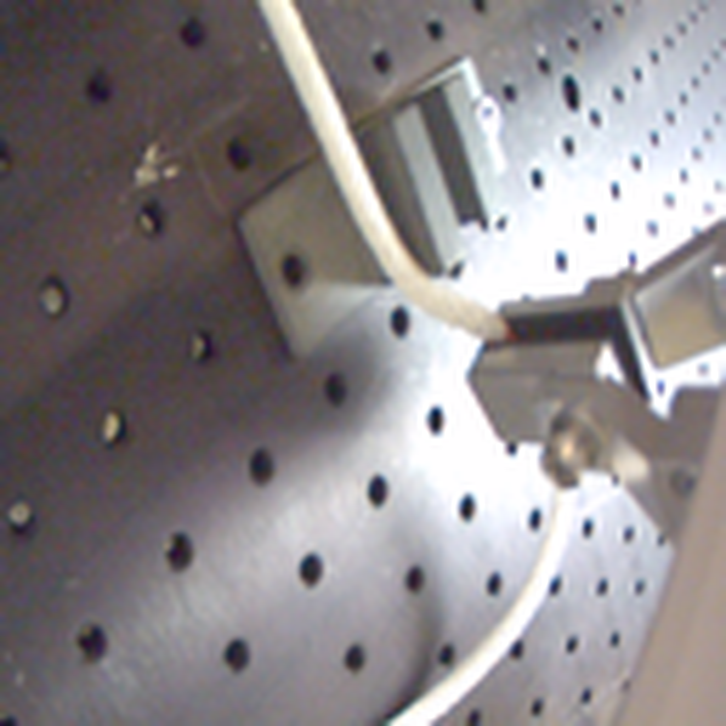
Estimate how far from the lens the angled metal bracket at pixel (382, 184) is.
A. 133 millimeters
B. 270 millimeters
A.
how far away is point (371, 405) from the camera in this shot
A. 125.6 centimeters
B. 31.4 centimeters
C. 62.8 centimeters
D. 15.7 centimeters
D.
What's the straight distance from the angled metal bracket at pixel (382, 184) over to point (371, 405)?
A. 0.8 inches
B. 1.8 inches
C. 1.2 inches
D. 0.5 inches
B.
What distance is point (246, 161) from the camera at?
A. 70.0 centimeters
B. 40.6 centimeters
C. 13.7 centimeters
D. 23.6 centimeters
C.
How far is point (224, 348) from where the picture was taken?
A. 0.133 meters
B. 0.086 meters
A.
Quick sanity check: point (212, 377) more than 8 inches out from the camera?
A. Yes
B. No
B.
